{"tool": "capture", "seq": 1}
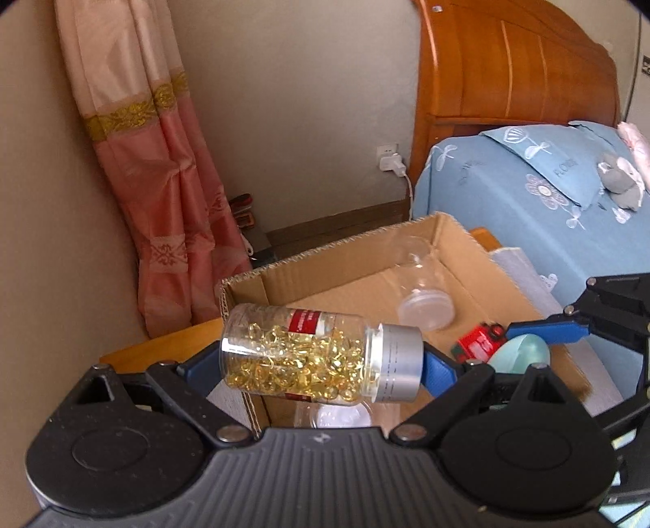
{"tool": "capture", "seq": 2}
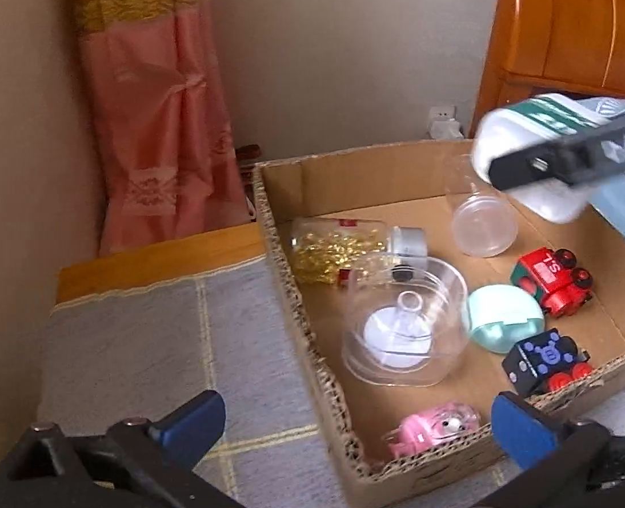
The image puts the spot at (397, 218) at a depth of 37.0 cm.
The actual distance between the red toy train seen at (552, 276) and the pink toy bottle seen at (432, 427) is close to 15.0 cm.
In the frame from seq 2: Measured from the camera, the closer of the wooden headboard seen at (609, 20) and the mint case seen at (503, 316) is the mint case.
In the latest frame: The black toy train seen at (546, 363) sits 22.2 cm from the camera.
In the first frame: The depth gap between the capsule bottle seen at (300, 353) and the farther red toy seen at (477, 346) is 10.8 cm.
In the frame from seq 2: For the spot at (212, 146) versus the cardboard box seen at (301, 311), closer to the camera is the cardboard box seen at (301, 311).
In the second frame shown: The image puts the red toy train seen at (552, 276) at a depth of 27.0 cm.
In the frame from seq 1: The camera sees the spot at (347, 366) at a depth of 12.2 cm.
